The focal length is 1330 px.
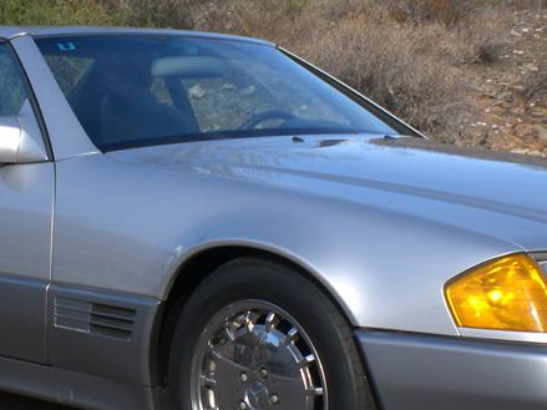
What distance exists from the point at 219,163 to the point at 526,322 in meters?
1.26

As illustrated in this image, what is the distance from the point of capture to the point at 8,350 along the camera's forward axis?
177 inches

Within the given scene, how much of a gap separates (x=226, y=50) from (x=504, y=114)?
24.0 feet

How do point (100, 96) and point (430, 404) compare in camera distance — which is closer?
point (430, 404)

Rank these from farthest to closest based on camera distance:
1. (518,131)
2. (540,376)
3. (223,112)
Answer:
1. (518,131)
2. (223,112)
3. (540,376)

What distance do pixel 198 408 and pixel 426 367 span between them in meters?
0.84

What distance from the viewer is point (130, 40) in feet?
16.7

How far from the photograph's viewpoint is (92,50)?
4928mm

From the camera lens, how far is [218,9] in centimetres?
1439

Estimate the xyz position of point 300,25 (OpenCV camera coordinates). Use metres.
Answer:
(0.30, -1.94, 14.40)

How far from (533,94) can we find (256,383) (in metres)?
9.29

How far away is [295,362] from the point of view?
3.69 metres

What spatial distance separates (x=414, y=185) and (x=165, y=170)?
0.80 meters

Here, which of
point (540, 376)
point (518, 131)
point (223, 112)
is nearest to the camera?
point (540, 376)

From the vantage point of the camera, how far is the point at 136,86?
484cm

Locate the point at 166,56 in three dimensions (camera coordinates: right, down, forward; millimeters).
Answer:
(-408, -564, 5055)

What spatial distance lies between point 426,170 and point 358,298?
2.72ft

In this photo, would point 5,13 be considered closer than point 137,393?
No

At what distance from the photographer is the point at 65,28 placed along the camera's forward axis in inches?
203

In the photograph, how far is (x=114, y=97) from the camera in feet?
15.5

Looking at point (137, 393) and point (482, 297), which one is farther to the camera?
point (137, 393)

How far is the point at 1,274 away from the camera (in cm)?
444

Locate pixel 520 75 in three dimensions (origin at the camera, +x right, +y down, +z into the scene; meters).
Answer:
(2.49, -1.31, 13.42)
